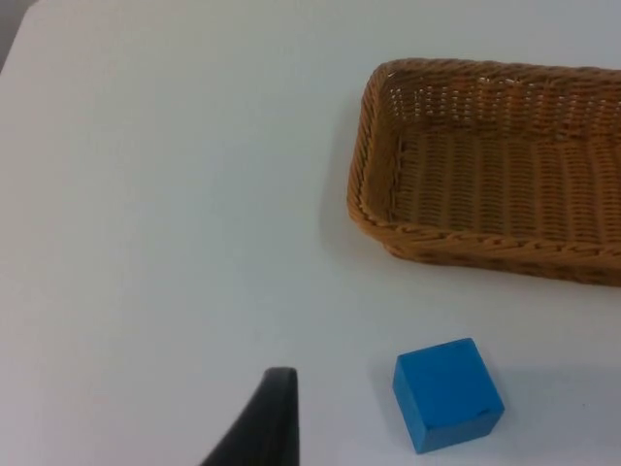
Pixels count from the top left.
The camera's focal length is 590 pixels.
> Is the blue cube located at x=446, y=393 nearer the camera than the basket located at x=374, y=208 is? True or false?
True.
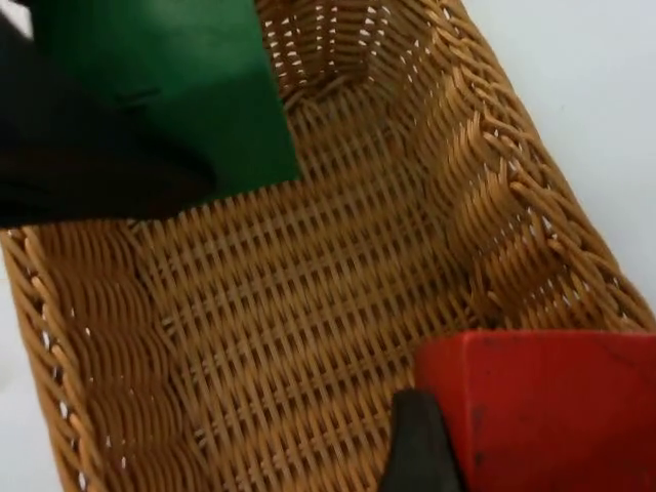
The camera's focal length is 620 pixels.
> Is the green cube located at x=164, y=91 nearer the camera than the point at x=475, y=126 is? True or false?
True.
